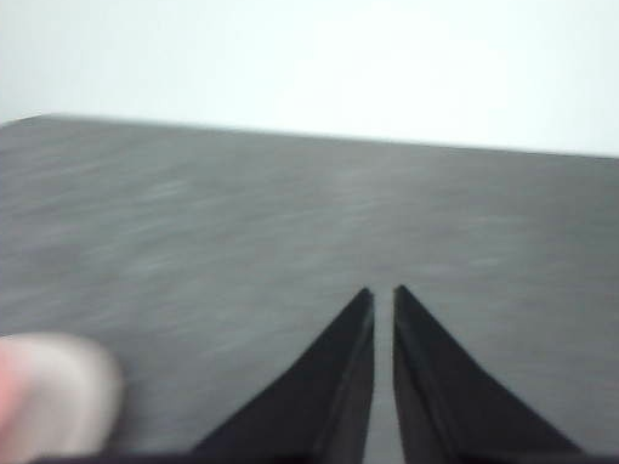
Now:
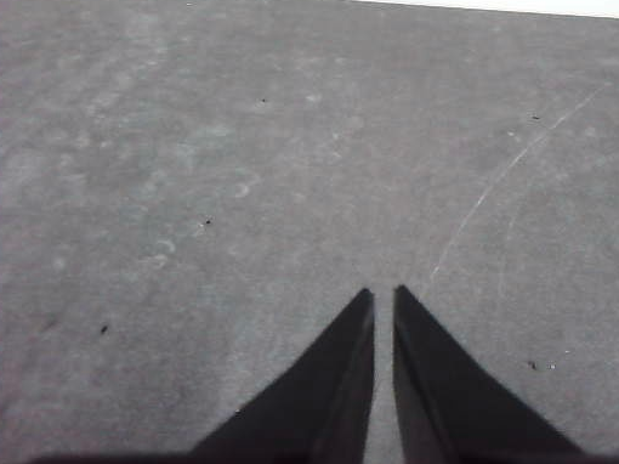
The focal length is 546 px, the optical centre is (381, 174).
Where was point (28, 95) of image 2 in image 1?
[266, 251]
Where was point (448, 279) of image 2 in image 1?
out of view
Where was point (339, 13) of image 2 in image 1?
[510, 168]
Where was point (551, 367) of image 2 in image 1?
out of view
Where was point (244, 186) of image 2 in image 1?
hidden
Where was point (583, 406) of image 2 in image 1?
out of view
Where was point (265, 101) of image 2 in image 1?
[446, 265]
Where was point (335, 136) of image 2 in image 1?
[509, 308]
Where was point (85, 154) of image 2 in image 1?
[308, 313]
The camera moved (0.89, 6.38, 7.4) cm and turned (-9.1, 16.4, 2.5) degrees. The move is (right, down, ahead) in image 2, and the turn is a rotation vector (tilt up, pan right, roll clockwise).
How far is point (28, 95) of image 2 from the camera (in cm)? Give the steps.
In image 1: (266, 251)
Lens distortion: small
Without the rotation = (266, 251) rotated by (9.1, -16.4, -2.5) degrees = (91, 176)
Shift in y = 176 - 95 = 81 px
Pixels from centre = 176 - 174 = 2 px
Depth = (focal length × move down - pixels from centre × move ahead) / shift = (546 × 6.38 - 2 × 7.4) / 81 = (3483.48 - 14.8) / 81 = 3468.68 / 81 = 42.8 cm
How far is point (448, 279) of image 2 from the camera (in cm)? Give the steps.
In image 1: out of view, so can't triangulate
Depth by eye ≈ 29.5 cm
